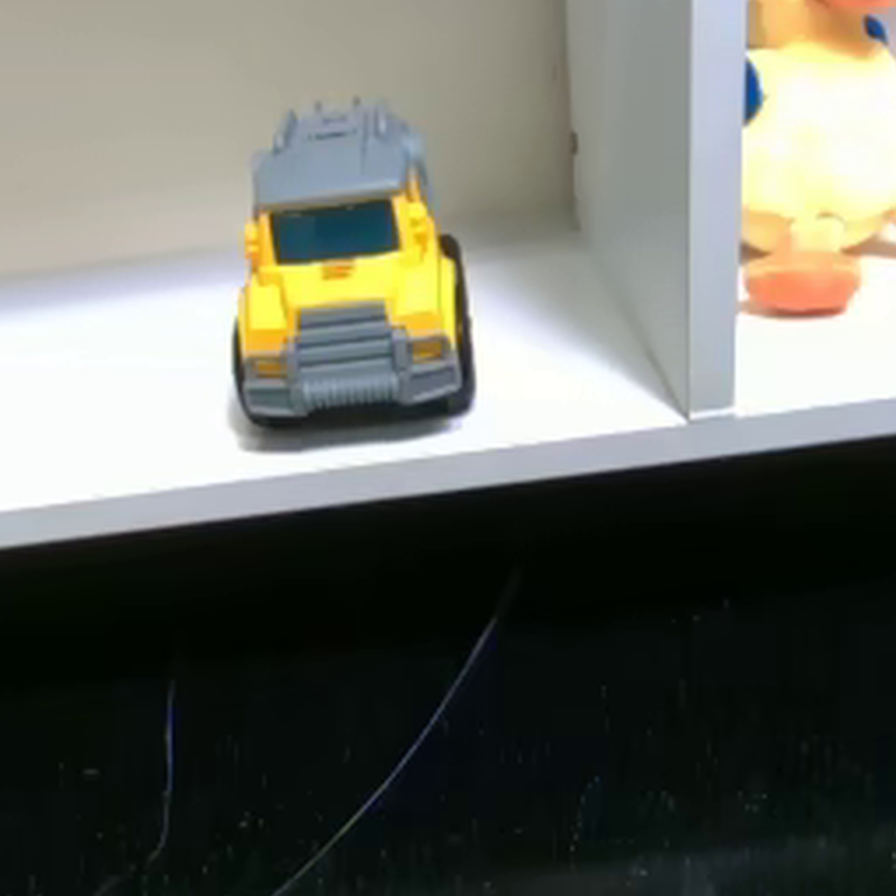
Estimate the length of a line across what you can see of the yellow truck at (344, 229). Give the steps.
Real size ≈ 8.2 cm
Endpoints: (337, 111), (356, 412)
Size in the image = √((356 - 337)² + (412 - 111)²) = 302 px
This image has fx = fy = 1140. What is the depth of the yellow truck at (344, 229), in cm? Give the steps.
Distance from the camera = focal length × real size / size in the image = 1140 × 8.2 / 302 = 31.0 cm
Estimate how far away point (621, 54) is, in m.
0.320
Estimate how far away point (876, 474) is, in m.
0.453
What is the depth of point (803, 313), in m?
0.339
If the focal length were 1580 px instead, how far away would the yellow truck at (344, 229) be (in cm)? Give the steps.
Distance from the camera = focal length × real size / size in the image = 1580 × 8.2 / 302 = 42.9 cm
